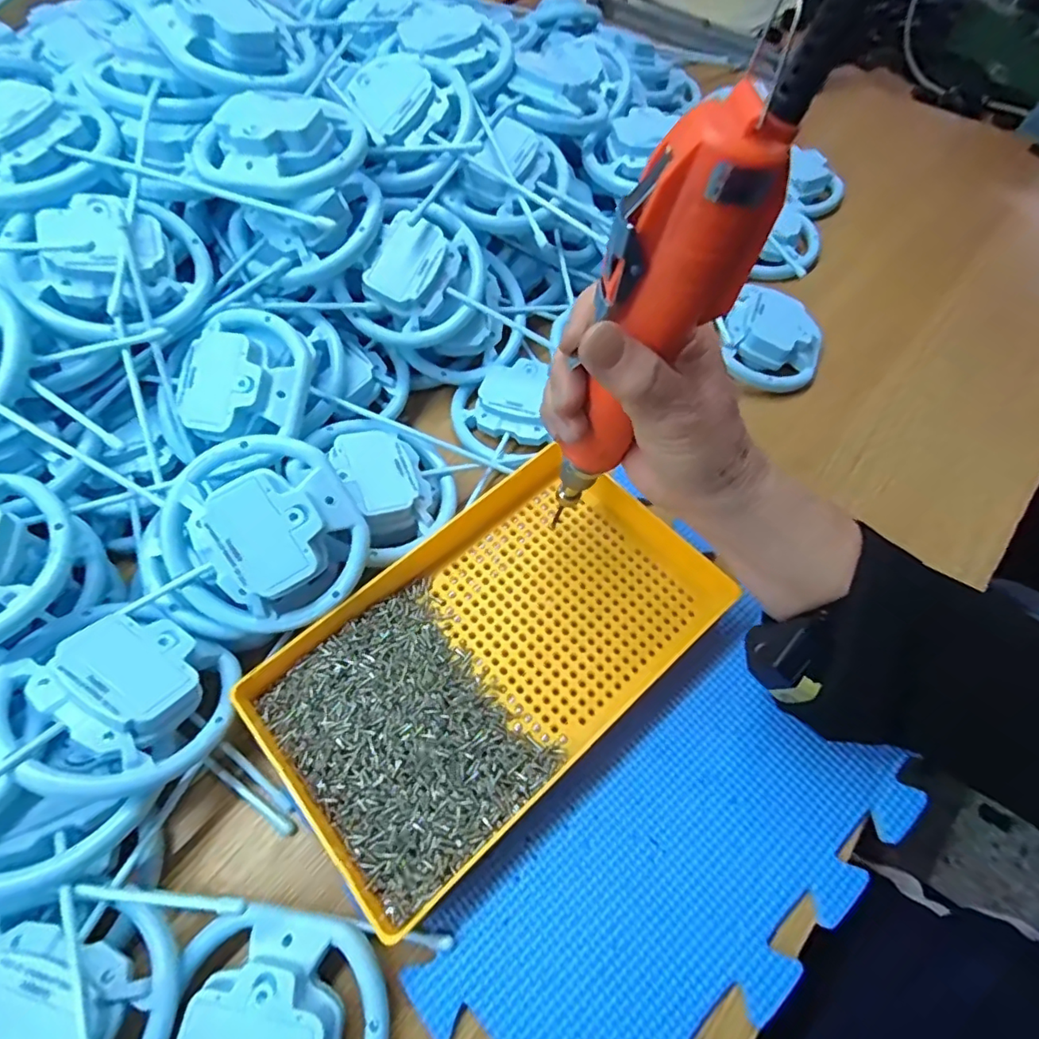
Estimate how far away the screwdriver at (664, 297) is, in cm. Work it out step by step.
Opposite edges: (763, 100), (556, 515)
Physical size across the view ≈ 19.4 cm
Size in pixels = sqrt((763 - 556)^2 + (515 - 100)^2) = 464 px
Focal length ≈ 570 px
Depth = focal length * physical size / size in pixels = 570 * 19.4 / 464 = 23.8 cm
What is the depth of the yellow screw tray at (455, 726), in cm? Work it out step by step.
Opposite edges: (638, 502), (312, 830)
Physical size across the view ≈ 26.3 cm
Size in pixels = sqrt((638 - 312)^2 + (830 - 502)^2) = 462 px
Depth = focal length * physical size / size in pixels = 570 * 26.3 / 462 = 32.4 cm
